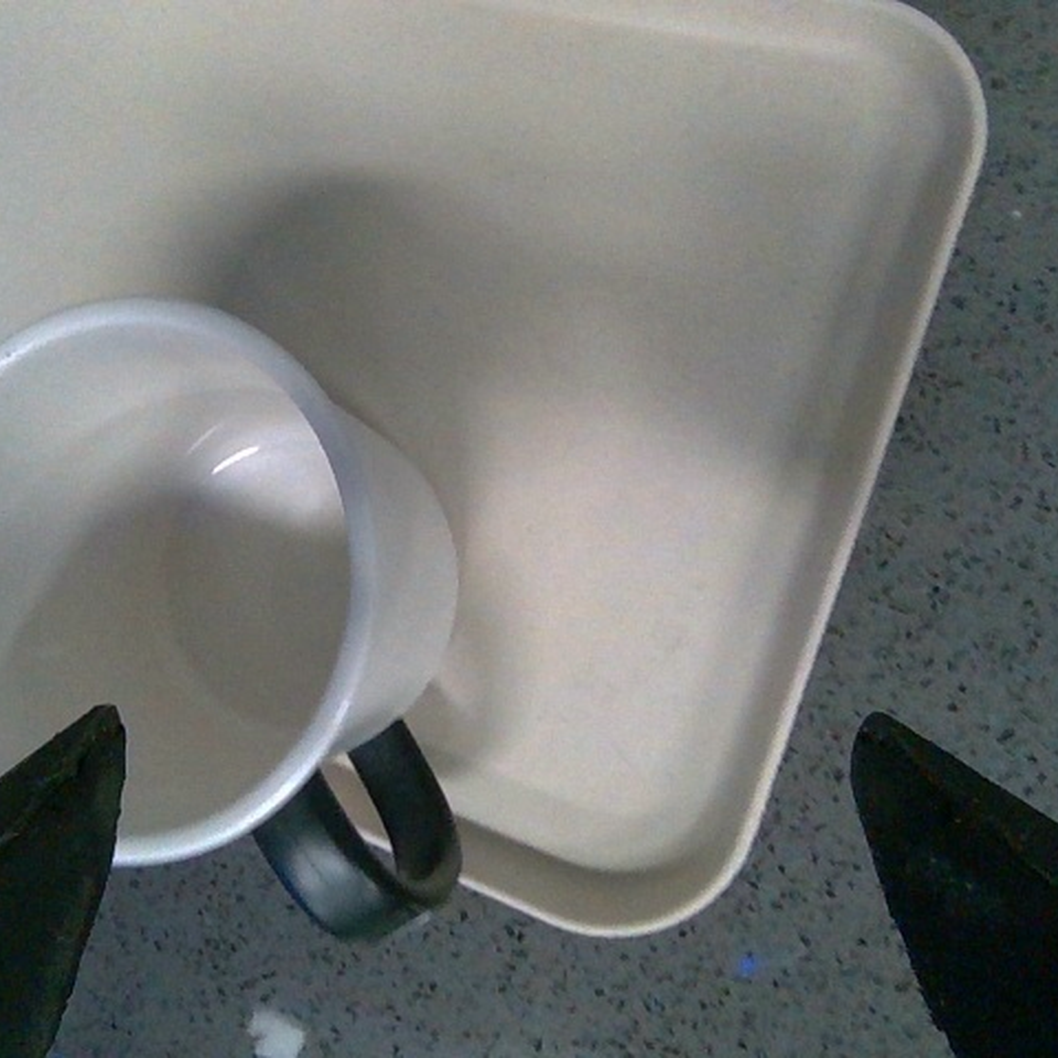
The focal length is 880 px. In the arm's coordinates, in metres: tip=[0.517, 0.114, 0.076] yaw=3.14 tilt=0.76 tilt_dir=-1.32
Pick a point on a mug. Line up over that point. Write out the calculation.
Mug: pixel (144, 523)
Spot straight below the gripper: (558, 732)
Offset right in the image ≈ -0.100 m
Offset up in the image ≈ 0.050 m
Image right, in the arm's axes = (cos(yaw), sin(yaw)) = (cos(3.14), sin(3.14)) = (-1.000, 0.002)
Image up, in the arm's axes = (-sin(yaw), cos(yaw)) = (-0.002, -1.000)
Move = offset right · image right + offset up · image up = -0.100 · (-1.000, 0.002) + 0.050 · (-0.002, -1.000) = (0.100, -0.050) m
New position = tip + move = (0.517, 0.114) + (0.100, -0.050) = (0.617, 0.064) m
Distance to move = √(0.100² + (-0.050)²) = 0.112 m
Already lined up (within 0.02 m)? 0.112 ≥ 0.02, so no
